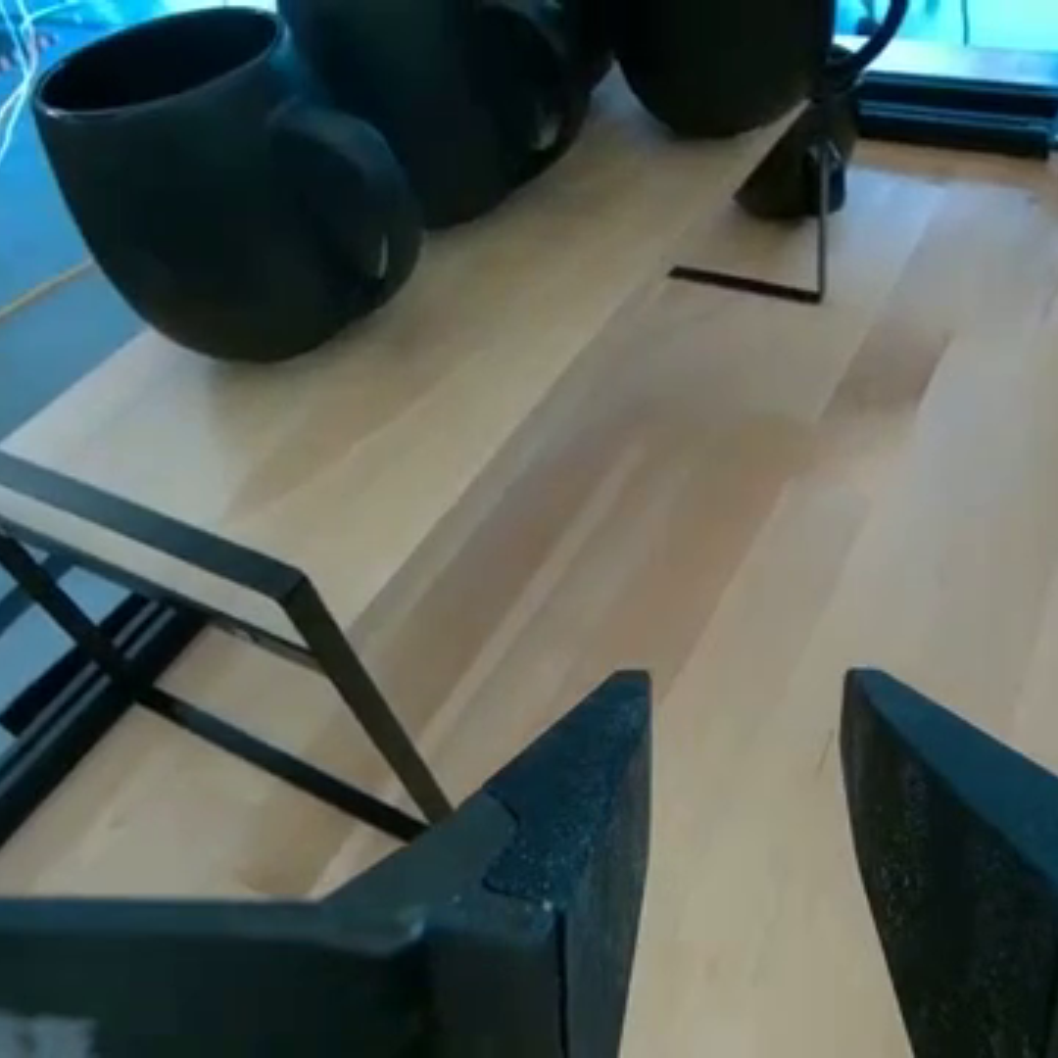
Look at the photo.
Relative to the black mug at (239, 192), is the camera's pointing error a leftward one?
No.
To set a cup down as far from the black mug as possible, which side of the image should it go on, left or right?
Right.
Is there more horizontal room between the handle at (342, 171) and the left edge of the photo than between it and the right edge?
No.
